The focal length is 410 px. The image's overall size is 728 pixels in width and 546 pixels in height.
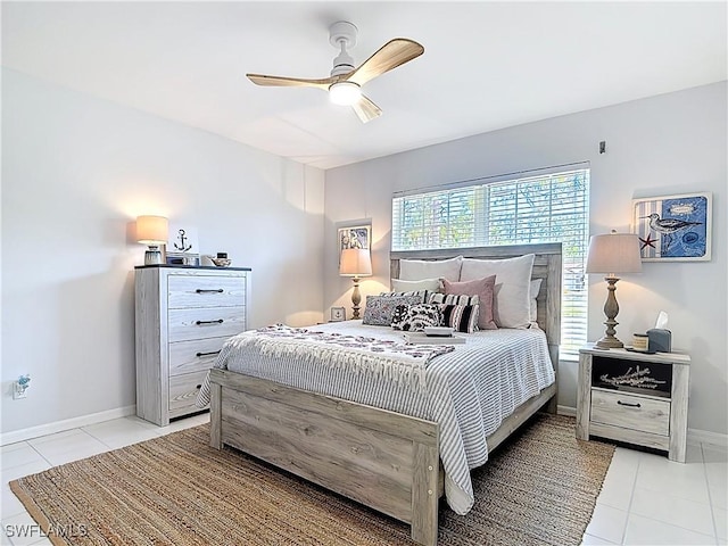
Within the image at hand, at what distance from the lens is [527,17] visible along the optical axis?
2086mm

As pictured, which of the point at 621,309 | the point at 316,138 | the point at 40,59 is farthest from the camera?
the point at 316,138

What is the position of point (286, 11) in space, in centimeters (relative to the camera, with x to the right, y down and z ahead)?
(-39, -132, 204)

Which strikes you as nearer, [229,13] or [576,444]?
[229,13]

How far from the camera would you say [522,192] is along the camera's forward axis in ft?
11.7

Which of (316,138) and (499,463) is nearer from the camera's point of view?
(499,463)

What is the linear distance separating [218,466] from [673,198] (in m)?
3.46

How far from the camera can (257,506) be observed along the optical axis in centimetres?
194

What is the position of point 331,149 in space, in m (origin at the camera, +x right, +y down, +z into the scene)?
(-0.34, -1.30, 4.27)

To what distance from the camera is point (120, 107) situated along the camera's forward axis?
3.21 metres

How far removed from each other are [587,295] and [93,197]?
390 cm

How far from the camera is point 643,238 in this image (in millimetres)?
2953

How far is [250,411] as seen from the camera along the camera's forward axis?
2.35 metres

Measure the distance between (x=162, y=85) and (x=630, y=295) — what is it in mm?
3730

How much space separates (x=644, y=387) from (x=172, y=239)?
3704mm

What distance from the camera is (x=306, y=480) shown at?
217 centimetres

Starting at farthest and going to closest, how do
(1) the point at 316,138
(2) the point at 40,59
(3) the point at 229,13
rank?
(1) the point at 316,138
(2) the point at 40,59
(3) the point at 229,13

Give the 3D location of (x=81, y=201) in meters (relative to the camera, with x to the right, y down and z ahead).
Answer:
(-2.10, -0.53, 3.02)

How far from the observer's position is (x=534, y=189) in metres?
3.51

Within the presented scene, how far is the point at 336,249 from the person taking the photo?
4.92m

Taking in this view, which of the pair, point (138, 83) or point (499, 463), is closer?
point (499, 463)

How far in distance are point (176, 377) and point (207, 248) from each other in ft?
4.08

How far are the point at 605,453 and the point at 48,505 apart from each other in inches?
121
